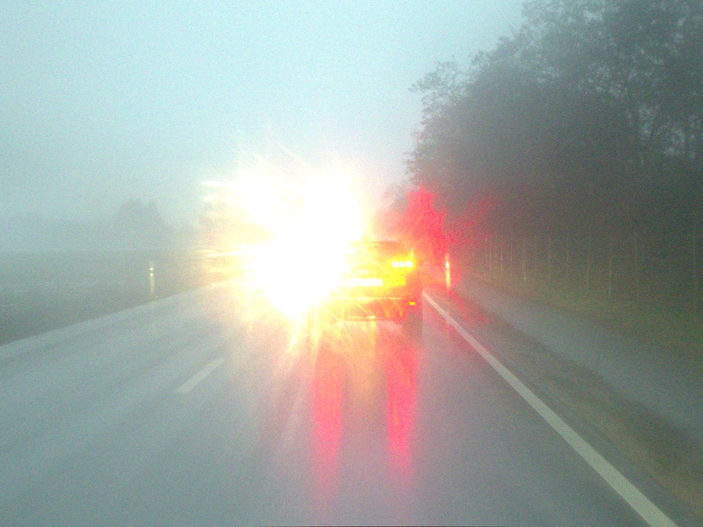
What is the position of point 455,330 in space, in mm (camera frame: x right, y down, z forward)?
(1509, 975, 21864)

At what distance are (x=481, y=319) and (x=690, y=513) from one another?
12861 mm

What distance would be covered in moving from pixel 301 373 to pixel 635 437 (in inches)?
374

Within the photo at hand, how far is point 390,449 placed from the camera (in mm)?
21588

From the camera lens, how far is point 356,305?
71.1 ft

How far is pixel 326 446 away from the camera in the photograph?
2170cm

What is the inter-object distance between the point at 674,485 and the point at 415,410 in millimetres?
11719

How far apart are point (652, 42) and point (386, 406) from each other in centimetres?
1995

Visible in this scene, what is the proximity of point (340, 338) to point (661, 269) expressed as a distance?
2001cm

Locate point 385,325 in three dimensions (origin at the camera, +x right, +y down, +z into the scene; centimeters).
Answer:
(51, 91, 2201)

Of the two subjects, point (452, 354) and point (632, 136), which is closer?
point (452, 354)

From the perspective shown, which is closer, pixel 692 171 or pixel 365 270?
pixel 365 270

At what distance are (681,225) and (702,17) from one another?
535 centimetres

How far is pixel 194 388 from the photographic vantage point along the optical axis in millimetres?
15165

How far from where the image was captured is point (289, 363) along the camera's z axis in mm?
21695

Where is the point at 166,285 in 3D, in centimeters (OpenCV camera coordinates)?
(-538, 63, 4389)

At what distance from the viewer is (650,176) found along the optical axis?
42008mm

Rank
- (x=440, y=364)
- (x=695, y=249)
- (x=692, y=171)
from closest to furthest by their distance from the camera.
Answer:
(x=440, y=364) < (x=695, y=249) < (x=692, y=171)

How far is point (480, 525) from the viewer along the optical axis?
8.13m

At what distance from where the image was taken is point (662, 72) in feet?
127

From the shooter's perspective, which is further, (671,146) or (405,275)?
(671,146)

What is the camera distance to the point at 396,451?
21.6 m

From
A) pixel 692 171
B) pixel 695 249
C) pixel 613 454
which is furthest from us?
pixel 692 171
